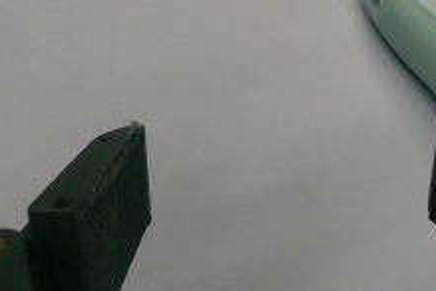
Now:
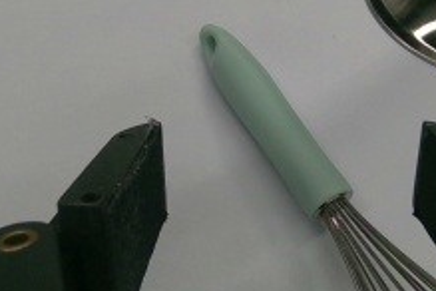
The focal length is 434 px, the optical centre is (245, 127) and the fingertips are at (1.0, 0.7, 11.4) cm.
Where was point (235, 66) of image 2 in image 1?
[411, 16]
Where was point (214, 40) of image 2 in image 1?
out of view
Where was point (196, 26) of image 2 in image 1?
out of view
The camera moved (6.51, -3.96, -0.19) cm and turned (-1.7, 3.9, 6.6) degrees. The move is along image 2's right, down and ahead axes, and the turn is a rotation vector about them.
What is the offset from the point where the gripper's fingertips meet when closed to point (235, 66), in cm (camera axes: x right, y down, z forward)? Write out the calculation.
Match in image 1: (411, 16)
Lens distortion: small
With the camera's turn undone = (411, 16) rotated by (1.7, -3.9, -6.6) degrees = (365, -12)
Shift in x = 365 - 235 = 130 px
Pixels from centre = 365 - 245 = 120 px
Depth = (focal length * move right - pixels from centre * move ahead) / shift = (434 * 6.51 - 120 * (-0.19)) / 130 = (2825.34 - (-22.8)) / 130 = 2848.14 / 130 = 21.9 cm
Right of the camera = (x - centre x) * depth / focal length = (235 - 245) * 21.9 / 434 = -0.5 cm
Down from the camera = (y - centre y) * depth / focal length = (66 - 127) * 21.9 / 434 = -3.1 cm
From the fingertips = (right, down, depth) - fingertips = (-0.5, -3.1, 21.9) - (1.0, 0.7, 11.4) = (-1.5, -3.8, 10.5) cm
Between the fingers? no
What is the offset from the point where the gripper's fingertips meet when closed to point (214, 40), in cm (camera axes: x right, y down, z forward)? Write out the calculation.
Match in image 1: out of view, so can't triangulate
Depth by eye: about 24.2 cm
Right of the camera = (x - centre x) * depth / focal length = (214 - 245) * 24.2 / 434 = -1.7 cm
Down from the camera = (y - centre y) * depth / focal length = (40 - 127) * 24.2 / 434 = -4.9 cm
From the fingertips = (right, down, depth) - fingertips = (-1.7, -4.9, 24.2) - (1.0, 0.7, 11.4) = (-2.7, -5.6, 12.8) cm
Between the fingers? no
